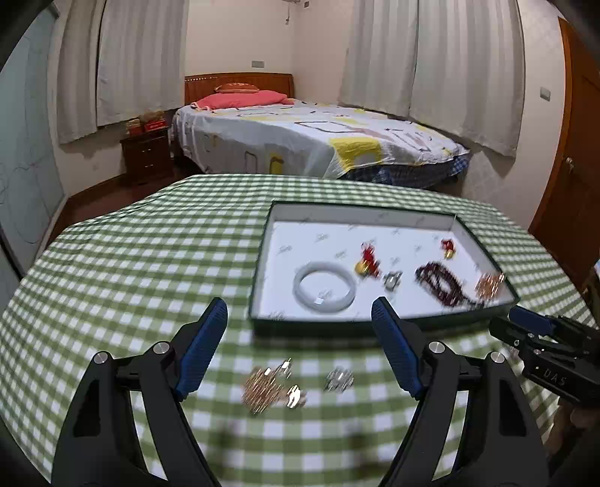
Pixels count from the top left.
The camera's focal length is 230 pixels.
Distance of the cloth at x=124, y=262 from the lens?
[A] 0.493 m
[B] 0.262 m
B
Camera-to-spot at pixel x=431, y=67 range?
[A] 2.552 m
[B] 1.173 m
B
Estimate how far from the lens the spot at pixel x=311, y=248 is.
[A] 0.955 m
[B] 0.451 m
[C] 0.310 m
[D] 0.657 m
C
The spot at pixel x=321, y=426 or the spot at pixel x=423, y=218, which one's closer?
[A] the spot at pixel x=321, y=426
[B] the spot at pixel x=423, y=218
A
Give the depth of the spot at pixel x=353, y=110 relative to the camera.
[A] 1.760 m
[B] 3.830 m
A
